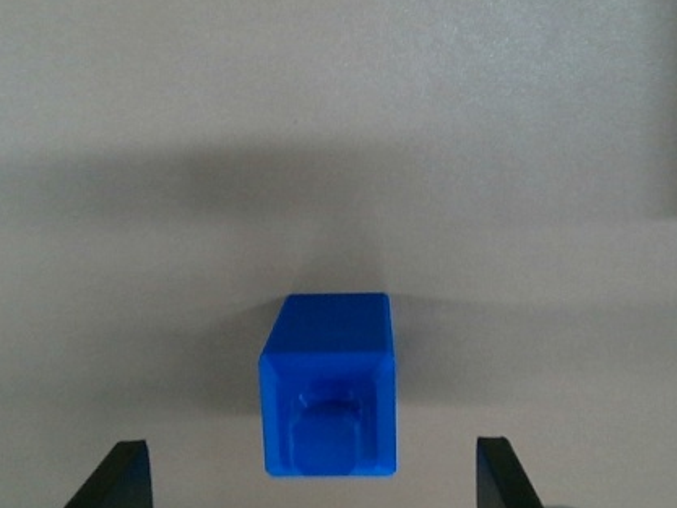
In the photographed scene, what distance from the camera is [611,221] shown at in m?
0.257

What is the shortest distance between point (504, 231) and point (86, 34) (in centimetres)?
18.9

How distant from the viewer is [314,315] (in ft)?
0.805

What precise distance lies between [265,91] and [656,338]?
7.78 inches

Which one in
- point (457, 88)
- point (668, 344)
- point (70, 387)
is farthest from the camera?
point (70, 387)

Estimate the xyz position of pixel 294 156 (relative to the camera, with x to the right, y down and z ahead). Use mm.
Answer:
(-18, -41, 259)

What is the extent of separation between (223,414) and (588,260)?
0.175 meters

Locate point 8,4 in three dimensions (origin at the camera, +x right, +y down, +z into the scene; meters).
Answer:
(-0.133, -0.101, 0.250)

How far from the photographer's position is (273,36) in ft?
0.812

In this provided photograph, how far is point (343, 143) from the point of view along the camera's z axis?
0.840 ft

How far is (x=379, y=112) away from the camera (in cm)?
25.2

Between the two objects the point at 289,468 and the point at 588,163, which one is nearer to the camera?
the point at 289,468

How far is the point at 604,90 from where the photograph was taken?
0.804ft

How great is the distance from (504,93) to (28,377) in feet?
0.798

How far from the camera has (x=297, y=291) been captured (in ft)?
0.893

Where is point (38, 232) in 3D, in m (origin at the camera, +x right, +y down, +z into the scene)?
(-0.129, -0.009, 0.272)

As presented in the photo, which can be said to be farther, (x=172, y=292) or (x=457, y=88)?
(x=172, y=292)

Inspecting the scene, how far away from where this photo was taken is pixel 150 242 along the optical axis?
0.271 m

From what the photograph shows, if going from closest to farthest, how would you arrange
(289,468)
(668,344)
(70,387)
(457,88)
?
(289,468) < (457,88) < (668,344) < (70,387)

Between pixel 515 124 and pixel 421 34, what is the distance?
0.172 ft

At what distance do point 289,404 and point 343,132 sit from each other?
112 millimetres

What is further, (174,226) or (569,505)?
(569,505)

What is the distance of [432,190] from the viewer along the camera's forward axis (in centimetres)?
25.9
